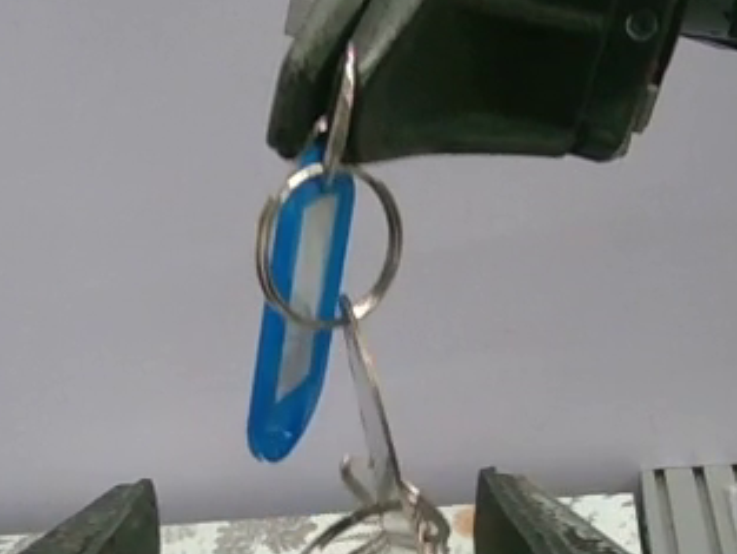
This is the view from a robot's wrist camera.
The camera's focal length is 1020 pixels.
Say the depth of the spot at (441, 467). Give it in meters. 0.849 m
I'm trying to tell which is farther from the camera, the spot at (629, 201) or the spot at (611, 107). the spot at (629, 201)
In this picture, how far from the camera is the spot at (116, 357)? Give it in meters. 0.836 m
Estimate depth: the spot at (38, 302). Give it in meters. 0.821 m
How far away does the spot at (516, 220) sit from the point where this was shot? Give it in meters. 0.743 m
